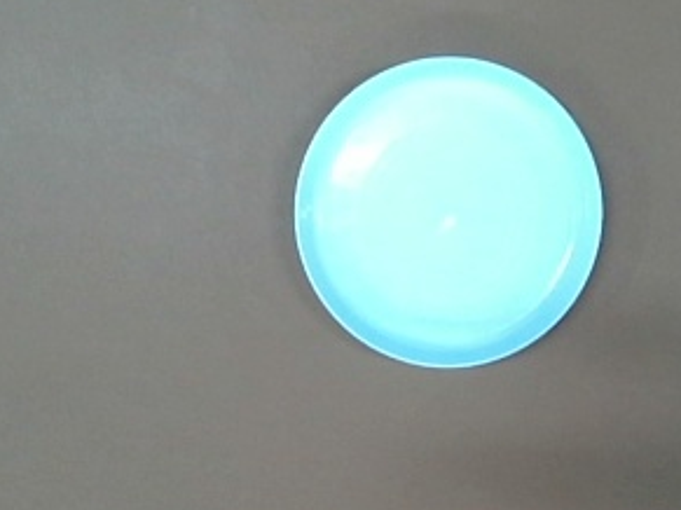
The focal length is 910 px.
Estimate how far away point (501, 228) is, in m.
0.56
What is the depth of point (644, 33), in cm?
54.7
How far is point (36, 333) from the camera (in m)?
0.58
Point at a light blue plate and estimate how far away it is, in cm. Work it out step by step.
Location: (450, 195)
Edge pixels: (449, 59), (449, 366)
Size in the image = 366 - 59 = 307 px
Actual size ≈ 18.4 cm
Distance = focal length × actual size / size in the image = 910 × 18.4 / 307 = 54.5 cm
